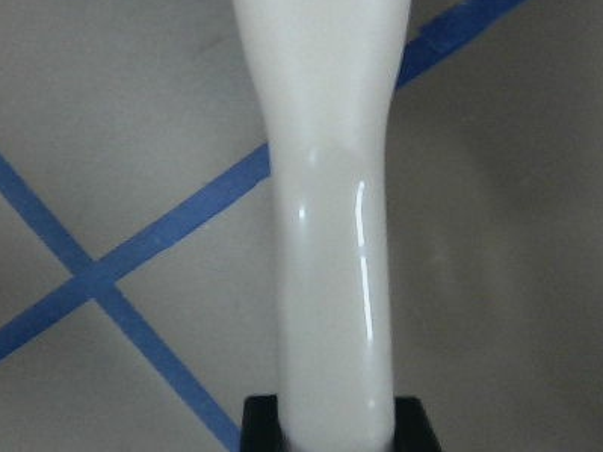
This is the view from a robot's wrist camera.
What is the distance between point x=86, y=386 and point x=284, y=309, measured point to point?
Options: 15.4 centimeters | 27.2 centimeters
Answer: 15.4 centimeters
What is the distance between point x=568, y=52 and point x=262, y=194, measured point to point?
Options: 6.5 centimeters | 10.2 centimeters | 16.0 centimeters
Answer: 10.2 centimeters
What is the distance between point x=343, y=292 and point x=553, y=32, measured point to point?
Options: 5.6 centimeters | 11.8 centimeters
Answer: 11.8 centimeters
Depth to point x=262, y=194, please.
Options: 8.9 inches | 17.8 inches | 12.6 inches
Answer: 8.9 inches
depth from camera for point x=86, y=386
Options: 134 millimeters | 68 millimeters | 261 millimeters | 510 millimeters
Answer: 261 millimeters
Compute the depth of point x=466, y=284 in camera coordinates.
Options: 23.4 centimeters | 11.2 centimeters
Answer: 23.4 centimeters
